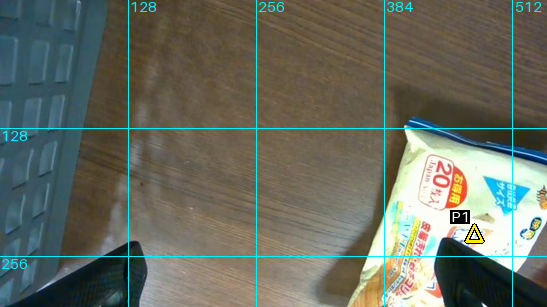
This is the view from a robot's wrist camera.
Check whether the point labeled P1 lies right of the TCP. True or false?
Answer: true
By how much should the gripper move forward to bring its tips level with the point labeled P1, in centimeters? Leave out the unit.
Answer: 10.3
